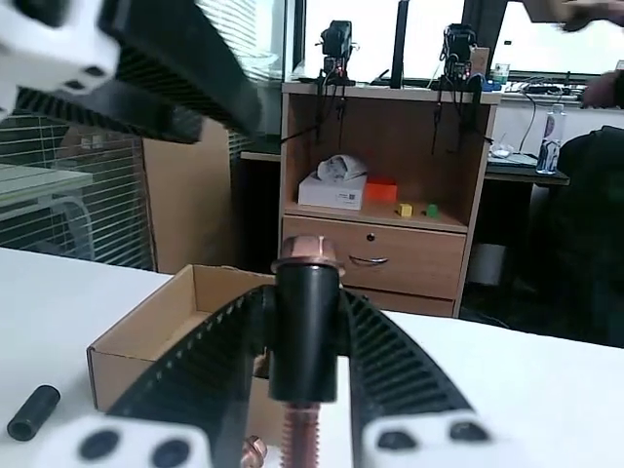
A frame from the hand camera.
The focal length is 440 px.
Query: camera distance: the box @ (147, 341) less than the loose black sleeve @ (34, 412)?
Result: no
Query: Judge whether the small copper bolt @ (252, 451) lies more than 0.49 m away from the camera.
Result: no
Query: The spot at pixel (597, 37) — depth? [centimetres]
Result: 192.4
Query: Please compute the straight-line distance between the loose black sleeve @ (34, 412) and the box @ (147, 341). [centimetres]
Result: 9.8
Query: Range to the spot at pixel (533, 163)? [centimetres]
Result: 162.9
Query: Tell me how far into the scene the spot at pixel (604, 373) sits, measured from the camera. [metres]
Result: 0.388
